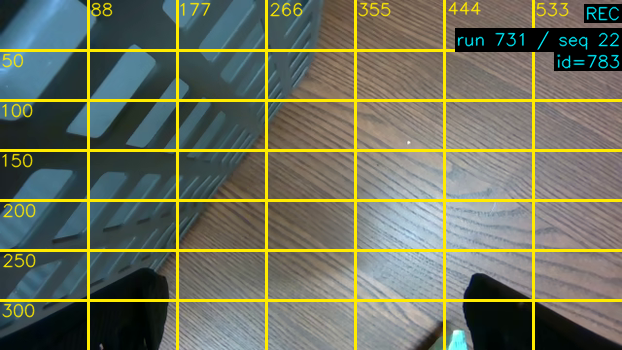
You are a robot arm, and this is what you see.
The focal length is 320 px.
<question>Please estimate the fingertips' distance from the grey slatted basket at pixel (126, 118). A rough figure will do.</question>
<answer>8 cm.</answer>
